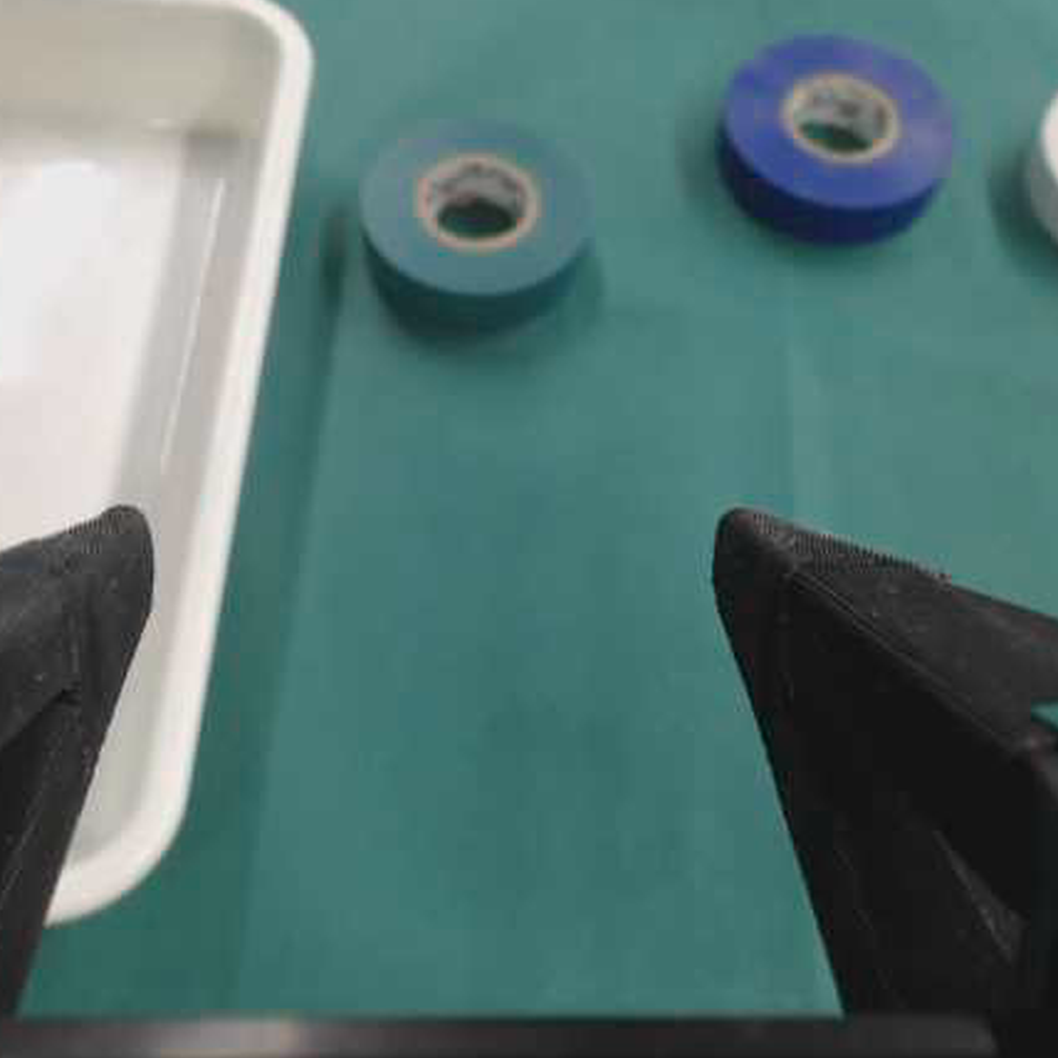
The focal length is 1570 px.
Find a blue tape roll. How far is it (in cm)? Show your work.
Location: (836, 137)
Edges: (724, 118), (947, 162)
Apparent size = √((947 − 724)² + (162 − 118)²) = 227 px
True size ≈ 7.1 cm
Distance = focal length × true size ÷ apparent size = 1570 × 7.1 ÷ 227 = 49.1 cm
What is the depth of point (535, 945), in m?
0.38
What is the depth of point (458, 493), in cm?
45.0
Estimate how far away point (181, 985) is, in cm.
37.7
